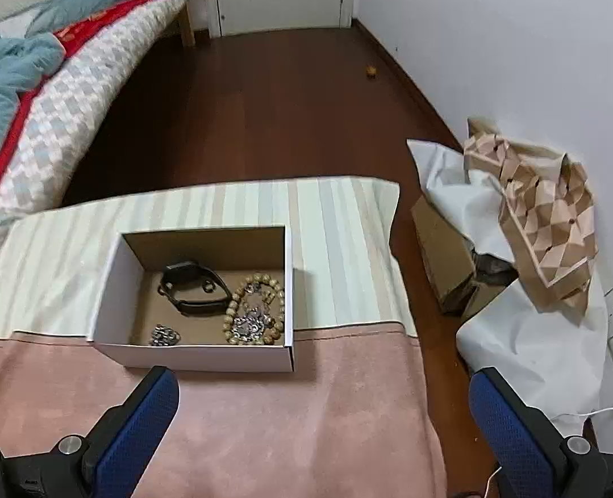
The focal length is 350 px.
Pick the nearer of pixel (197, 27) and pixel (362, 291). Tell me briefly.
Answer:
It's pixel (362, 291).
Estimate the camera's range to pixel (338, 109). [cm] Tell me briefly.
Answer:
Depth: 137.9 centimeters.
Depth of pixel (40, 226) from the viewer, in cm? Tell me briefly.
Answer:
I'd estimate 43.0 centimeters.
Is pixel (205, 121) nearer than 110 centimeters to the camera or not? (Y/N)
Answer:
N.
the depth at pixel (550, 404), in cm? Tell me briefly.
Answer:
48.8 centimeters from the camera.
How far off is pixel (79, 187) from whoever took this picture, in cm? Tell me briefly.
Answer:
Close to 112.7 centimeters.
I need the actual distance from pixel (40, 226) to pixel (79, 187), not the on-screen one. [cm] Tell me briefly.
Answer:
~85.9 centimeters
